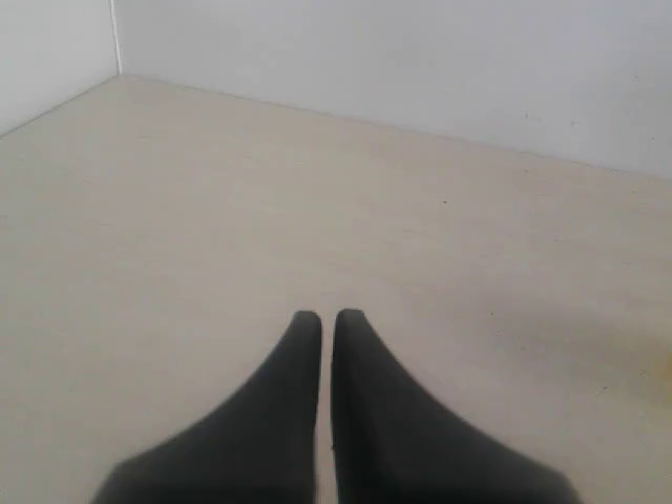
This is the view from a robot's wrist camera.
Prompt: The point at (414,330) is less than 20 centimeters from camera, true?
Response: Nope

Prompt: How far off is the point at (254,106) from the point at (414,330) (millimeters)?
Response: 430

